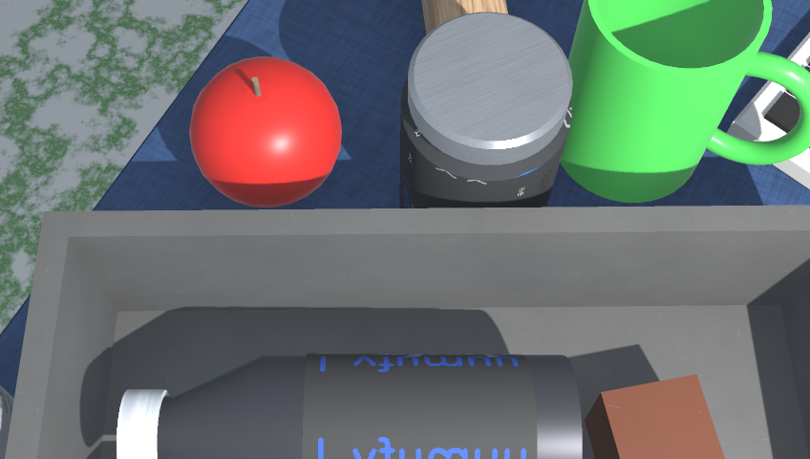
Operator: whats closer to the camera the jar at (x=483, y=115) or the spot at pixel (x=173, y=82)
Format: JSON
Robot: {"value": "jar at (x=483, y=115)"}
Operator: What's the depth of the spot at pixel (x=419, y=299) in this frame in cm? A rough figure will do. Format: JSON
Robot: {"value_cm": 42}
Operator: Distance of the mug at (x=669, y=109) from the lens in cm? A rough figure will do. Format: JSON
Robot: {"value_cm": 39}
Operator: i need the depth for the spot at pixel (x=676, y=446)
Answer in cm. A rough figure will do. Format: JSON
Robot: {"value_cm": 37}
